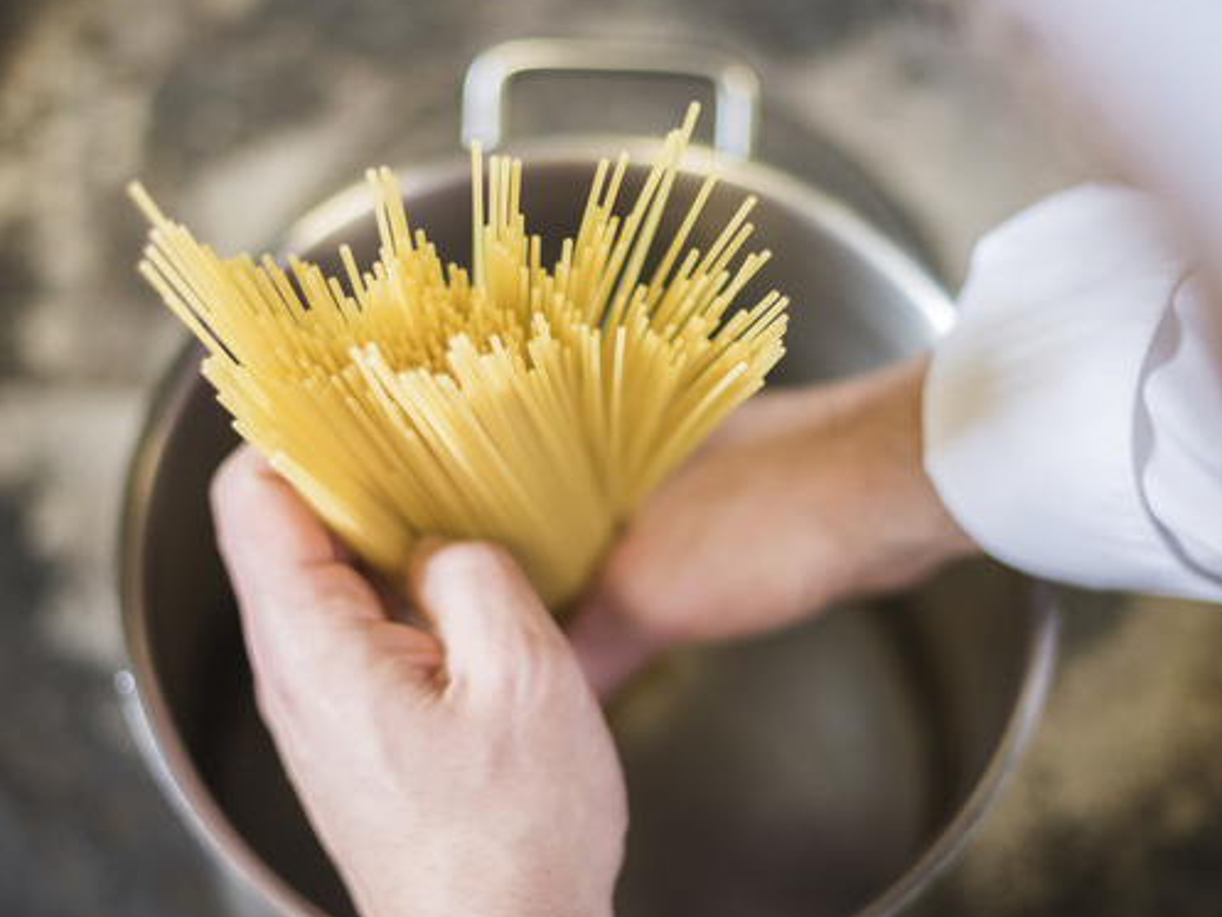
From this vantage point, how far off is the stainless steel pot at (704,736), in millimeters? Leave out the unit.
498
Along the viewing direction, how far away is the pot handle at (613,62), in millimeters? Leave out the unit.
570
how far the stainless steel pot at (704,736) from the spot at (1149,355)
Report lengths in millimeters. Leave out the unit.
201
